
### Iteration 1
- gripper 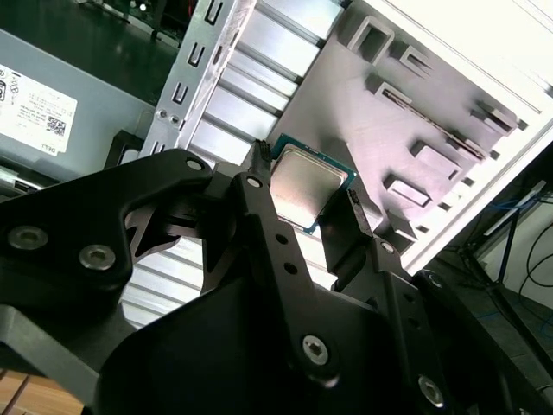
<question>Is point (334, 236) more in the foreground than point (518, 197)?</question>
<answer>Yes</answer>

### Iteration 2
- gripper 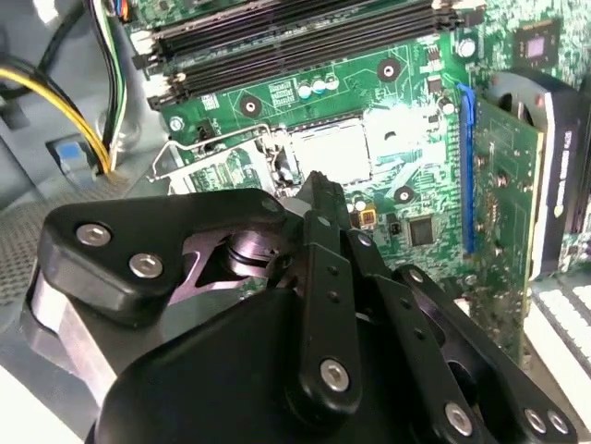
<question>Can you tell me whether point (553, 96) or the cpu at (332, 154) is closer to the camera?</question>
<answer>point (553, 96)</answer>
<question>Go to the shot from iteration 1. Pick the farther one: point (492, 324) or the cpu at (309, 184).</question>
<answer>point (492, 324)</answer>
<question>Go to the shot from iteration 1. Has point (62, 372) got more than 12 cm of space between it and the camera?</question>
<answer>No</answer>

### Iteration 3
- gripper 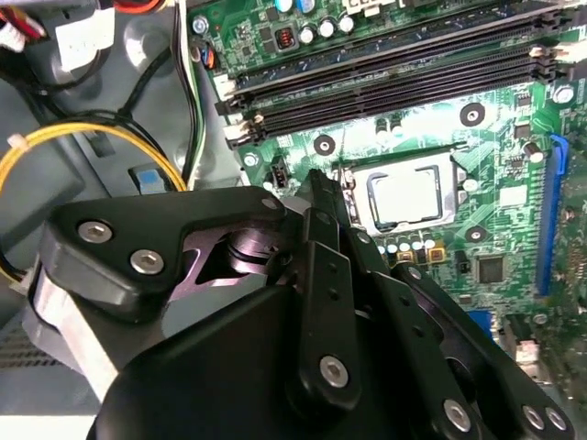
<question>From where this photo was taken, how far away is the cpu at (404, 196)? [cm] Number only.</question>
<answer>19.8</answer>
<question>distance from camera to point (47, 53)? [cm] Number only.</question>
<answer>19.6</answer>
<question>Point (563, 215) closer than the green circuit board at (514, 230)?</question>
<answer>Yes</answer>
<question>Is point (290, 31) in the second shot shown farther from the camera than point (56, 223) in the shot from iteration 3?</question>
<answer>Yes</answer>
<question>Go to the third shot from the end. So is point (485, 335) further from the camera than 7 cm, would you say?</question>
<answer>Yes</answer>
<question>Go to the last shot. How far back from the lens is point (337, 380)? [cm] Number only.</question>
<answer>6.4</answer>
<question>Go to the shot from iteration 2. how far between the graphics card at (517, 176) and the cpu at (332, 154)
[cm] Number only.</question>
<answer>9.3</answer>
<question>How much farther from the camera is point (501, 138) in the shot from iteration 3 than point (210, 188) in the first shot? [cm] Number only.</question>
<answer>6.9</answer>
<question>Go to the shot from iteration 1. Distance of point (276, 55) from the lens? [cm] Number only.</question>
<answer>33.0</answer>
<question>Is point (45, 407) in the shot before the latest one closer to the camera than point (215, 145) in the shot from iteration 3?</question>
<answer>Yes</answer>
